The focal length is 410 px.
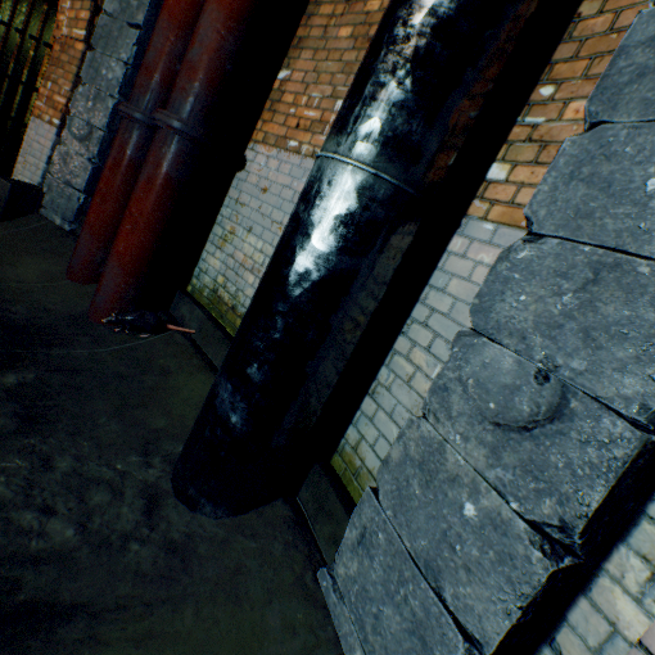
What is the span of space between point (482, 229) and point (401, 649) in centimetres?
162

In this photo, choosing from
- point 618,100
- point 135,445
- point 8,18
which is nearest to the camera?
point 618,100

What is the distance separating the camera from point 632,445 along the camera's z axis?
104 cm

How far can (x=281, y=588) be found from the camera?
178cm

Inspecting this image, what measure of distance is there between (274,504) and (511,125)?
2.17m

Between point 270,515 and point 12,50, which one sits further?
point 12,50

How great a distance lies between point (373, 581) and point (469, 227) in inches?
60.0

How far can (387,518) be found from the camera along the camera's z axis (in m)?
1.60

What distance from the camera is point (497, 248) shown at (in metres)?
1.79

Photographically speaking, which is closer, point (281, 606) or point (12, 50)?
point (281, 606)

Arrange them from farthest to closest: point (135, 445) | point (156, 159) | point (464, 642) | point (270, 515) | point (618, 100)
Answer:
point (156, 159) > point (135, 445) > point (270, 515) > point (618, 100) > point (464, 642)

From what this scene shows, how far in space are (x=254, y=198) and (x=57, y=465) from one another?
2.43 meters

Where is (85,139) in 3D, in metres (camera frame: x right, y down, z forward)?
(-2.83, -2.19, 4.50)

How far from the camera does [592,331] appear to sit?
1.19 metres

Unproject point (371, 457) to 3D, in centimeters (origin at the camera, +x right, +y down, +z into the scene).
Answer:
(21, 62, 204)

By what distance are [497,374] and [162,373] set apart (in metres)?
2.48

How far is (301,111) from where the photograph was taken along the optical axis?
3247 millimetres

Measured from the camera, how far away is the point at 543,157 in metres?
1.73

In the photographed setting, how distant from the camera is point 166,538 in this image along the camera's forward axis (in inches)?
76.1

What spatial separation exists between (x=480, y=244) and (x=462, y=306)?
0.29 metres

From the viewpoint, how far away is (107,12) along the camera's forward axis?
4.32m

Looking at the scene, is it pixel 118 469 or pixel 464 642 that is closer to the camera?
pixel 464 642

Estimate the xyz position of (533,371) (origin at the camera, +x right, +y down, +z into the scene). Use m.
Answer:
(0.62, 0.13, 1.29)
